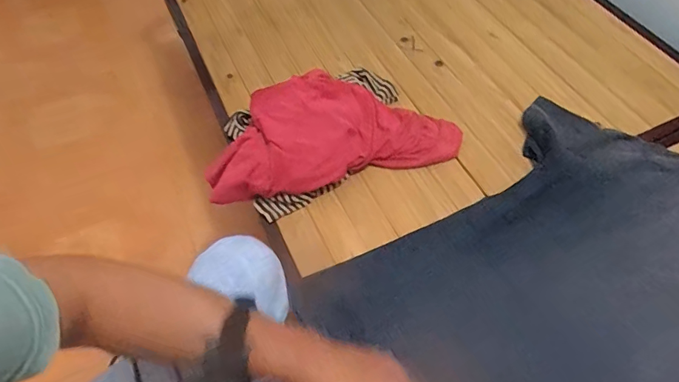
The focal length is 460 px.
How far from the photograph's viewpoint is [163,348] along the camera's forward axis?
39.3cm

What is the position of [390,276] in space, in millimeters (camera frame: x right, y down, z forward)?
(67, 113, 609)

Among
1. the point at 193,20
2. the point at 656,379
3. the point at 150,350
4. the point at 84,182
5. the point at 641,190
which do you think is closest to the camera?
the point at 150,350

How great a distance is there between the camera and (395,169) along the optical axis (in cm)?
72.1

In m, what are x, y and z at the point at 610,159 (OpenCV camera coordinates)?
(0.404, -0.047, 0.688)

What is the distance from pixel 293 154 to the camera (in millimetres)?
666

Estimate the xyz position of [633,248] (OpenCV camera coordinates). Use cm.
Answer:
(38.5, 7.6, 60.6)

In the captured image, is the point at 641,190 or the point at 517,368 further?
the point at 641,190

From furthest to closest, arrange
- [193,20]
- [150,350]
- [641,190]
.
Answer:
[193,20]
[641,190]
[150,350]

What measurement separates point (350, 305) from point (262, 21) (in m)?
0.671

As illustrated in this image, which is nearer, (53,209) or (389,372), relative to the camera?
(389,372)

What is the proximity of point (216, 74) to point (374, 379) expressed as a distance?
2.775 feet

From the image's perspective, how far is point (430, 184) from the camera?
2.321 feet

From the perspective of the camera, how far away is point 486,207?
2.173 ft

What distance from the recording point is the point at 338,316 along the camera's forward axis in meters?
0.569

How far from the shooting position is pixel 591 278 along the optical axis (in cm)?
58.6

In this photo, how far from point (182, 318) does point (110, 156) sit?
1153 millimetres

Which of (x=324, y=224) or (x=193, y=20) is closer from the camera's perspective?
(x=324, y=224)

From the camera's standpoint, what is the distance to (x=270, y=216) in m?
0.698

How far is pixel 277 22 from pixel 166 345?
2.520ft

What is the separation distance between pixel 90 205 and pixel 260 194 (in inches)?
41.44

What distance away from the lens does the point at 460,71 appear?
2.850 ft

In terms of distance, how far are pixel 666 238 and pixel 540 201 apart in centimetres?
16.6
